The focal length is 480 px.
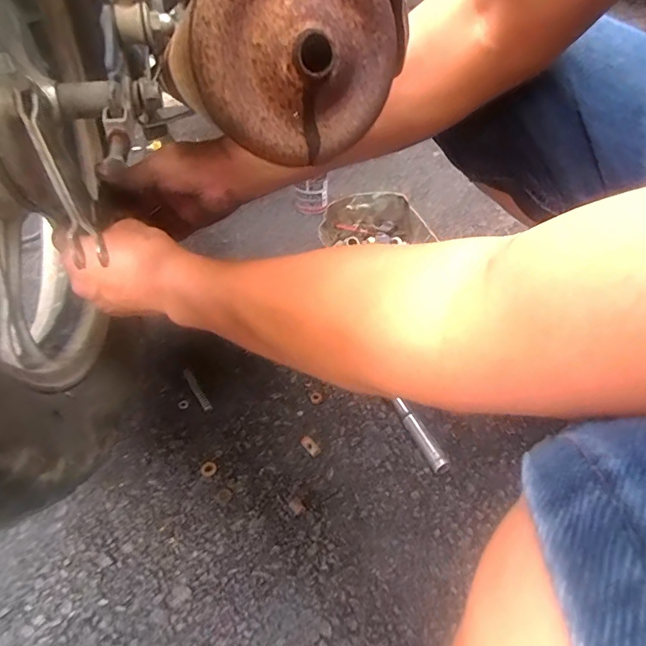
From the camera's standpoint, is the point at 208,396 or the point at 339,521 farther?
the point at 208,396

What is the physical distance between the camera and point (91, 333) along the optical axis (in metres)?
0.452

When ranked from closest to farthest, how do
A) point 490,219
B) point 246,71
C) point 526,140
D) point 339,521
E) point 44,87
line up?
point 246,71 → point 44,87 → point 526,140 → point 339,521 → point 490,219

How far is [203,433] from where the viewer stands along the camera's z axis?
0.542 meters

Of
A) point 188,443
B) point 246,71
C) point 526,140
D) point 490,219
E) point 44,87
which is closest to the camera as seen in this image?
point 246,71

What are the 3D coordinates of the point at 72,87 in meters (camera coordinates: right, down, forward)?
(-0.180, -0.170, 0.348)

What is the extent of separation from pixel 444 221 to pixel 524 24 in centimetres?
56.7

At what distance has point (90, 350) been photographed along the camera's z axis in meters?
0.430

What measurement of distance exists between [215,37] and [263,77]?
27mm

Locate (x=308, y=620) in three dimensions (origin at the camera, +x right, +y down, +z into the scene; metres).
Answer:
(-0.012, 0.249, 0.404)

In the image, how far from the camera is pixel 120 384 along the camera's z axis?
44.9 cm

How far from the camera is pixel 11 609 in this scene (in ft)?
1.356

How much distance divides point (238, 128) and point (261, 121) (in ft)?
0.039

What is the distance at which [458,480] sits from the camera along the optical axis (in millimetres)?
490

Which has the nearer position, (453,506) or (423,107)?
(423,107)

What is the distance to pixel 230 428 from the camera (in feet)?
1.794

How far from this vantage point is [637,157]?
36.1 centimetres

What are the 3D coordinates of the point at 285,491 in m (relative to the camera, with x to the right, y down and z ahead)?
(-0.037, 0.170, 0.489)

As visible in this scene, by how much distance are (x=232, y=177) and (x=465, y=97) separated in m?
0.199

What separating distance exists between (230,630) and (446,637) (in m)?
0.177

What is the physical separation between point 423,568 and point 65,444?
0.316 meters

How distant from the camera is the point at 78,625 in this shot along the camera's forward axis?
40.5cm

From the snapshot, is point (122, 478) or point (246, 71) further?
point (122, 478)
